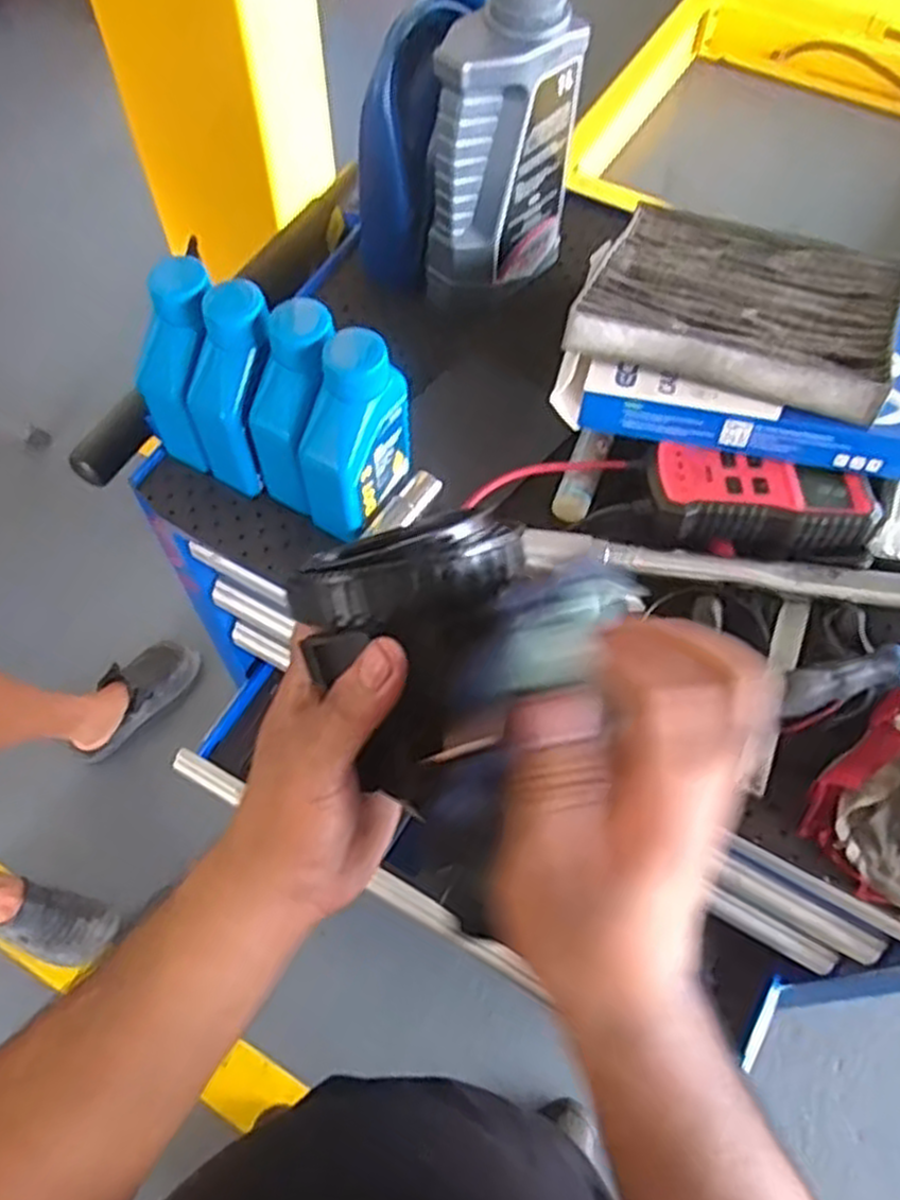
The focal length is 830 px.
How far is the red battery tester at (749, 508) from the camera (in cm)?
55.9
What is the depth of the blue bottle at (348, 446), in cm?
54.3
